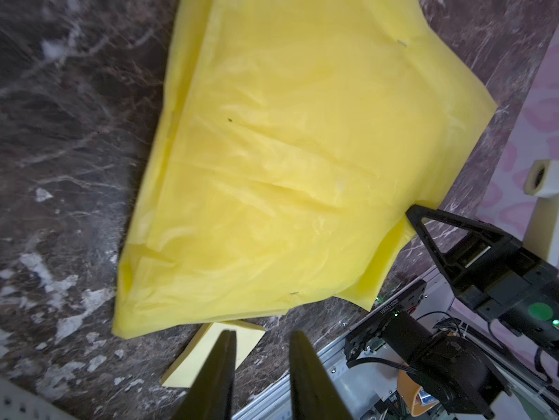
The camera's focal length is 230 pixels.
Q1. Now determine: the spot at pixel (72, 182) or the spot at pixel (146, 315), which is farther from the camera?
A1. spot at pixel (146, 315)

Q2. Find the distance between the spot at pixel (414, 94) and the camera. (in metres)
A2. 0.198

Q3. What's the depth to the spot at pixel (478, 183) in metres?
A3. 0.411

Q4. Work out how much farther the spot at pixel (184, 346) lies from the camera than the spot at pixel (324, 128) does. (in metres)
A4. 0.055

Q5. Say whether the spot at pixel (78, 343) is located less than 0.3 meters from the camera that shot this.
A5. Yes

Q6. what's the real distance the spot at pixel (414, 94) to the spot at pixel (146, 315)
(in metres)
A6. 0.254

